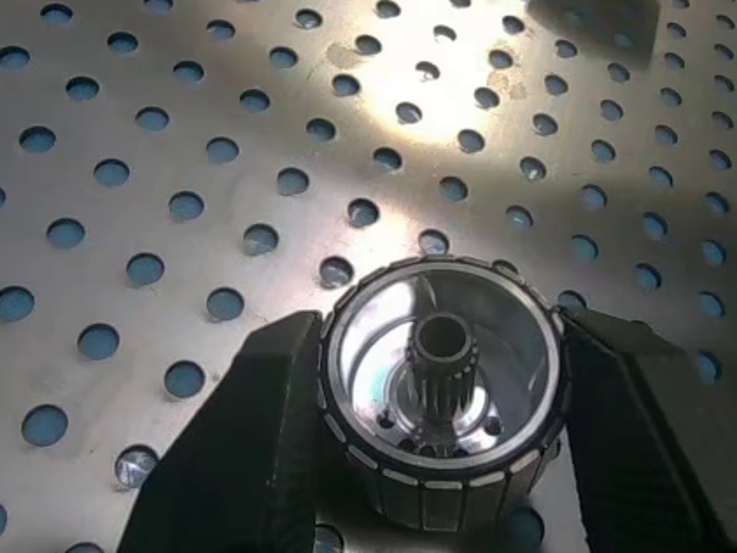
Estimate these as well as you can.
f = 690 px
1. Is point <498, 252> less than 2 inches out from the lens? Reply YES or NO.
NO
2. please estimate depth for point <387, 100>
approximately 6.2 inches
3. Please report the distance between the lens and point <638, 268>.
approximately 5.9 inches
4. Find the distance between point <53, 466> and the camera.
approximately 4.1 inches
